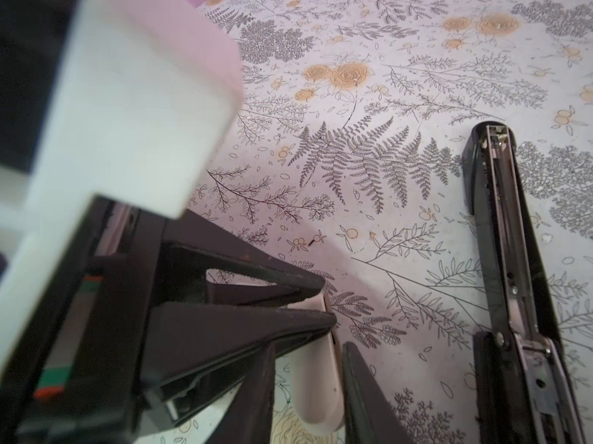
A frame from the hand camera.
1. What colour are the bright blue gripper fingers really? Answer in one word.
Black
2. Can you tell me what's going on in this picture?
A dark gripper is closed around a small pale object on a cloth printed with ferns and flowers, with a black stapler lying to the right.
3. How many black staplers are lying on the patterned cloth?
Just one
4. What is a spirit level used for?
Checking if a surface is level
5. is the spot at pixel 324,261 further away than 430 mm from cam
Nope
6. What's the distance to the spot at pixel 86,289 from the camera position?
About 78 mm
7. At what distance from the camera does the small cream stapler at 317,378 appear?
About 118 mm
